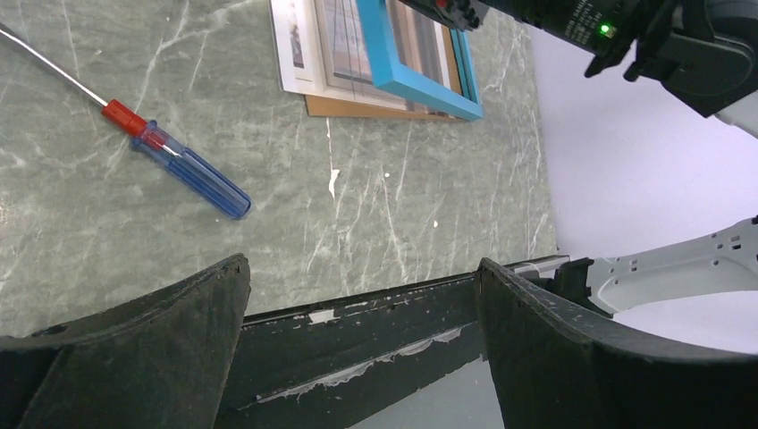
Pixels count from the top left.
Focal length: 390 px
**Give me the side offset to the screwdriver located at column 154, row 142, measured from the fingertips.**
In the left-right direction, the screwdriver located at column 154, row 142 is displaced from the claw by 15.5 centimetres left.

**would 9 centimetres of forward travel leave the gripper short of the screwdriver located at column 154, row 142
(Y/N)**
Y.

